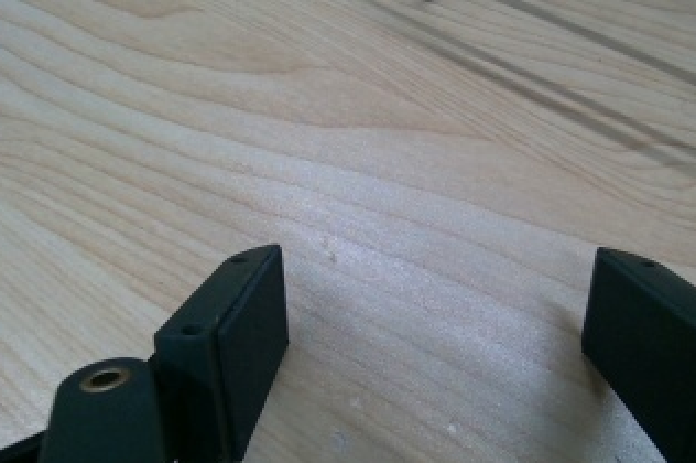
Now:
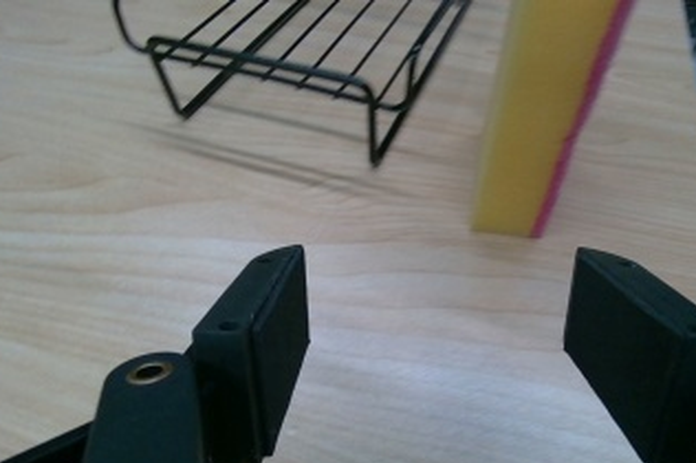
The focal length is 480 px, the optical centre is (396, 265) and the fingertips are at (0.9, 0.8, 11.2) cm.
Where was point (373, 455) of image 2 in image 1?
out of view
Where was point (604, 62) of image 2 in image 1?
out of view
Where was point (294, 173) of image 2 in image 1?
[598, 119]
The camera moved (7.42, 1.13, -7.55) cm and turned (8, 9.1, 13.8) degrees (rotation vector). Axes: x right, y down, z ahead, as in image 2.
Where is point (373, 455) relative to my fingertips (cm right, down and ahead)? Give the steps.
Match in image 1: out of view, so can't triangulate
Estimated depth ~ 15.0 cm
Right of the camera = (x - centre x) * depth / focal length = (373 - 396) * 15.0 / 480 = -0.7 cm
Down from the camera = (y - centre y) * depth / focal length = (455 - 265) * 15.0 / 480 = 5.9 cm
Offset = (right, down, depth) - fingertips = (-0.7, 5.9, 15.0) - (0.9, 0.8, 11.2) = (-1.6, 5.1, 3.8) cm
Between the fingers? no
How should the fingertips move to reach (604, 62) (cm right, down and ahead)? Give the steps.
Match in image 1: out of view, so can't triangulate
Estimated depth ~ 13.5 cm
Right of the camera = (x - centre x) * depth / focal length = (604 - 396) * 13.5 / 480 = 5.8 cm
Down from the camera = (y - centre y) * depth / focal length = (62 - 265) * 13.5 / 480 = -5.7 cm
Offset = (right, down, depth) - fingertips = (5.8, -5.7, 13.5) - (0.9, 0.8, 11.2) = (4.9, -6.5, 2.3) cm
Between the fingers? no
